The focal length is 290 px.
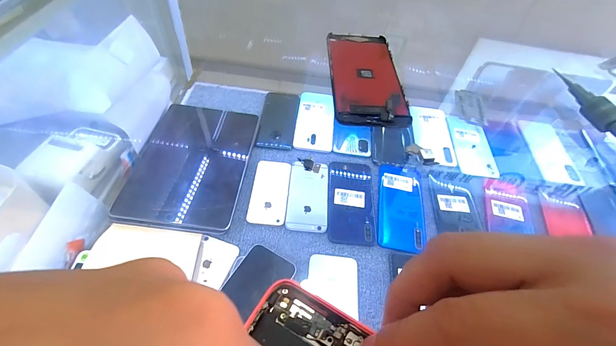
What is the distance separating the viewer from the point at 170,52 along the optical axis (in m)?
0.630

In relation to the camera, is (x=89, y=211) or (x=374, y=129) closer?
(x=89, y=211)

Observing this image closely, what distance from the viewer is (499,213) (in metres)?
0.493

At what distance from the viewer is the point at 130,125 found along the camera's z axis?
0.465 meters

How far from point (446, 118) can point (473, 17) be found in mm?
1103

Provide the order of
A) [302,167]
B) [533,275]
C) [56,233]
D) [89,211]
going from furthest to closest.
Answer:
[302,167] > [89,211] > [56,233] > [533,275]

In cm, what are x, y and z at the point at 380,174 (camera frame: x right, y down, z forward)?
(13.1, 0.3, 53.4)

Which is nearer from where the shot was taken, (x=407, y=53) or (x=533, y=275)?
(x=533, y=275)

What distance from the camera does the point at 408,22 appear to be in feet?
4.965

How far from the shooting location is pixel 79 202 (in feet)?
1.281

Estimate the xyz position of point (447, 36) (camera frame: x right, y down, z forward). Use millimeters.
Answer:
(710, -693, 1495)

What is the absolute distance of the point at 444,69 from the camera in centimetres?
154.7

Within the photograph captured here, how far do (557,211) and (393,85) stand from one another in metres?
0.472

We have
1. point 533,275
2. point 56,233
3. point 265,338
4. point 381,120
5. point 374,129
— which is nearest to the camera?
point 533,275

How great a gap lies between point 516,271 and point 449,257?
1.9 centimetres

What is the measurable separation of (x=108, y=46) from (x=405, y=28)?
4.883 feet

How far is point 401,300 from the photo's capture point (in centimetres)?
11.3

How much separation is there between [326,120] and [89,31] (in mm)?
530

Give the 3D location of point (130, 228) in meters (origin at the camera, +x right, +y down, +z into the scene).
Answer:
(-0.264, 0.082, 0.436)

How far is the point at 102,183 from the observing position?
46.4 centimetres

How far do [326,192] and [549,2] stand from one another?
4.683ft

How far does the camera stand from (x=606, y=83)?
4.581 ft
